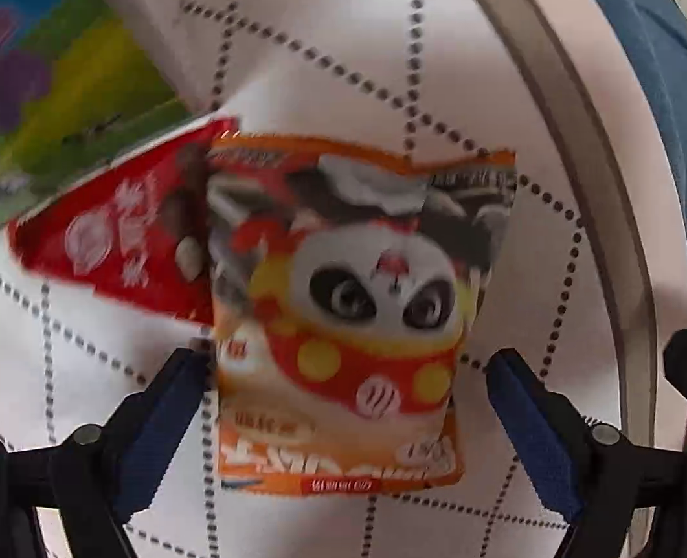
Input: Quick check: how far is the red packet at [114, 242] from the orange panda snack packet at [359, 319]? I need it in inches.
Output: Just about 2.7 in.
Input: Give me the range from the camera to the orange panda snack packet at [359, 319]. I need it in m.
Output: It's roughly 0.095 m from the lens.
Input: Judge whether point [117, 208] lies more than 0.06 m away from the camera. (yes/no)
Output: Yes.
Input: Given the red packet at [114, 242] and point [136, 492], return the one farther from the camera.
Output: The red packet at [114, 242] is deeper.
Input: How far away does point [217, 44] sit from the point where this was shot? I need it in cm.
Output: The camera is 9.0 cm from point [217, 44].
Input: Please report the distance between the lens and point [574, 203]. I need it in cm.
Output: About 9.8 cm from the camera.
